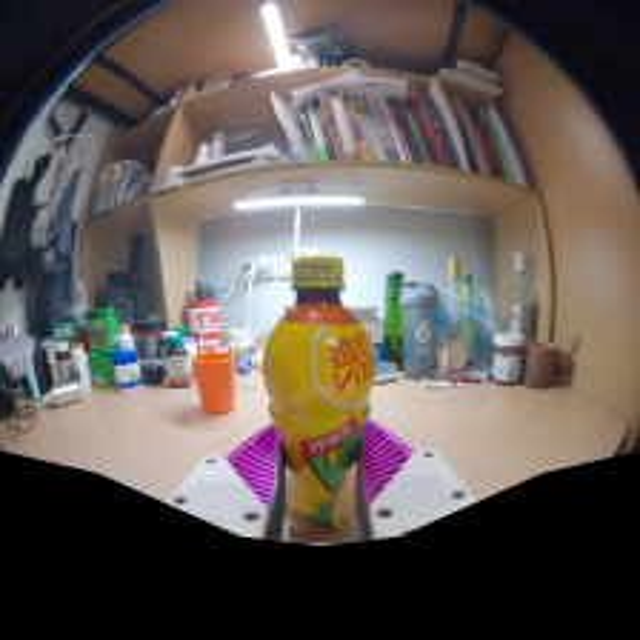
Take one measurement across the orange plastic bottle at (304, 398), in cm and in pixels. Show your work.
True size ≈ 4.3 cm
Endpoints: (270, 398), (367, 398)
Size in pixels = 367 - 270 = 97 px
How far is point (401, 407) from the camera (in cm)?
39.4
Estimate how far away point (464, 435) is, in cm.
27.3
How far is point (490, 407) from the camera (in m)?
0.341
